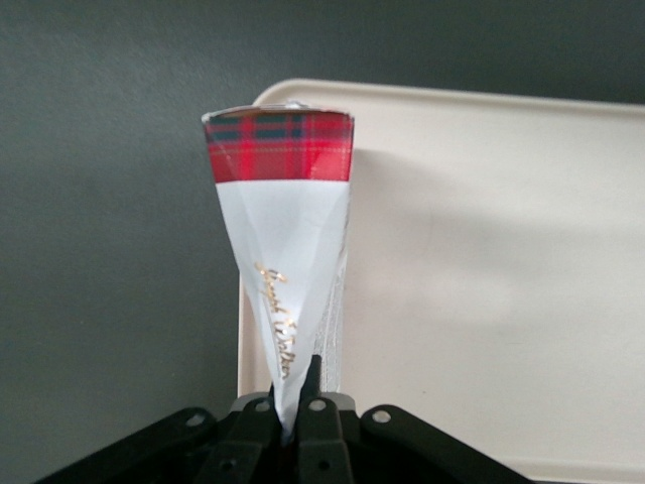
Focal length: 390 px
### Would you say the spot at pixel (149, 308) or the red cookie box at (282, 233) is farther from the camera? Reply in plain English.
The spot at pixel (149, 308), by depth.

### What depth does the camera see the spot at pixel (232, 438) at? I need it in millimeters. Reply in plain English.
96 mm or so.

### I need the depth offset of the spot at pixel (187, 385) relative to the spot at pixel (342, 16), please. I need it in millimeters. Reply in plain English.
The spot at pixel (187, 385) is farther by 50 mm.

### Determine whether the spot at pixel (386, 254) is positioned at a distance of less than 490 mm from the camera.
Yep

### what is distance between the spot at pixel (232, 438) and the red cookie box at (282, 233)
I need it in millimeters. Reply in plain English.
Straight line: 55 mm.

### What depth does the camera see the spot at pixel (227, 145) at? I need it in millimeters. Reply in plain English.
Around 114 mm.

